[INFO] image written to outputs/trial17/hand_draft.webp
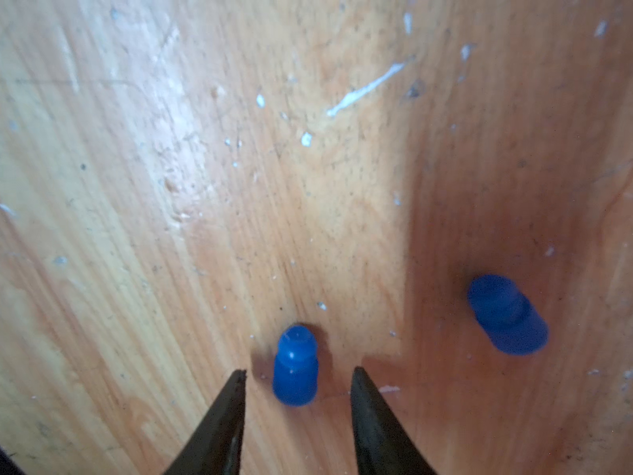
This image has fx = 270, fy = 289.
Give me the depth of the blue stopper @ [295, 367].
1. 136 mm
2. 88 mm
2
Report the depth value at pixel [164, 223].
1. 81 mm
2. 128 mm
1
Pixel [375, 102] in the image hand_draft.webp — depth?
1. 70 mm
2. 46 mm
1
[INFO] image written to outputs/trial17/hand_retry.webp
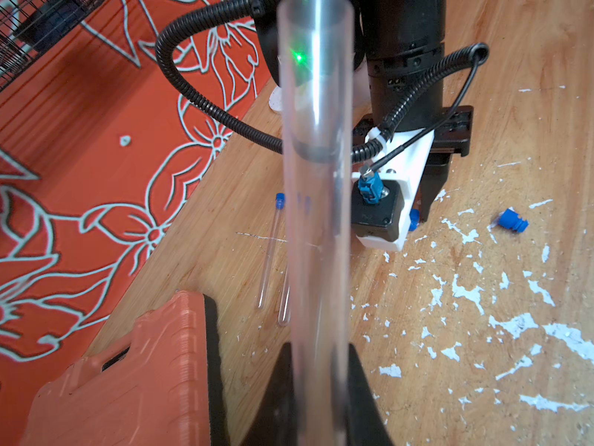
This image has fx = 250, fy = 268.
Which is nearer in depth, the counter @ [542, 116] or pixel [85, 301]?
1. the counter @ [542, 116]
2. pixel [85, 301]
1
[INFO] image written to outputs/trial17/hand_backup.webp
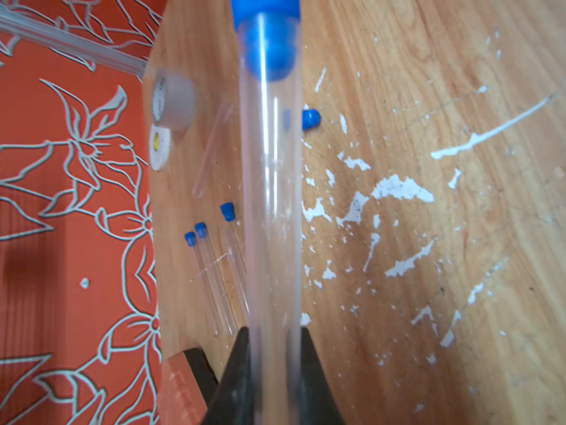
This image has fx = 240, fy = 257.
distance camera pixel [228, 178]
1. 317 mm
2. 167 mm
1
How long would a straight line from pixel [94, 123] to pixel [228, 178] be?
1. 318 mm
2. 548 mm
2
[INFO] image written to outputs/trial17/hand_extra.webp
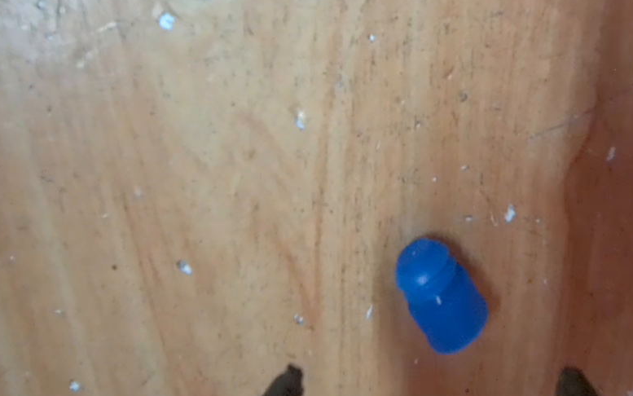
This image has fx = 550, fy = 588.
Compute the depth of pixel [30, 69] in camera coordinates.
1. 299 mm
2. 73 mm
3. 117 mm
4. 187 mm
3
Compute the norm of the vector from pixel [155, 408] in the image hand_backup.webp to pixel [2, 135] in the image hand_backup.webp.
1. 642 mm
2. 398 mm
1
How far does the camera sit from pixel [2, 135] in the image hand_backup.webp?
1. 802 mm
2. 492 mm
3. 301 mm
2
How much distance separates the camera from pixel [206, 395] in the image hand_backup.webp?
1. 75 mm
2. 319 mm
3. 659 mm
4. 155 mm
2
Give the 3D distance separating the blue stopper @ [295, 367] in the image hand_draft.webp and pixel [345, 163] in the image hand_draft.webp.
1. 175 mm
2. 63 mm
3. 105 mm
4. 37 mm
2
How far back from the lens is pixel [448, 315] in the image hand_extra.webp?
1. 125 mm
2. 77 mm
1
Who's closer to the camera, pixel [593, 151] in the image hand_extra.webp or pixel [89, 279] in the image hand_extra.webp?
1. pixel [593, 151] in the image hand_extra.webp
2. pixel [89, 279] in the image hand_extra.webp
1
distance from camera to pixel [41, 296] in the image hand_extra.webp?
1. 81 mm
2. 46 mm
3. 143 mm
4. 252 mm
3
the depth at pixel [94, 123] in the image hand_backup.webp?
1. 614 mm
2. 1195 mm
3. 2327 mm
1
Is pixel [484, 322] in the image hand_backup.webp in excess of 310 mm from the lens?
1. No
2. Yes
1
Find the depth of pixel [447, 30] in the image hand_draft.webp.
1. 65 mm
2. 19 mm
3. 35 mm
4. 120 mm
1
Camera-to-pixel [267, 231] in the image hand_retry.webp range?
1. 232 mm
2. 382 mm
2
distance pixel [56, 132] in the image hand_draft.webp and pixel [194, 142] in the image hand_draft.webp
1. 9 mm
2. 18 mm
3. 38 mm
3
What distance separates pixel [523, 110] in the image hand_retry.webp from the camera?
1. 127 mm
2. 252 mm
2
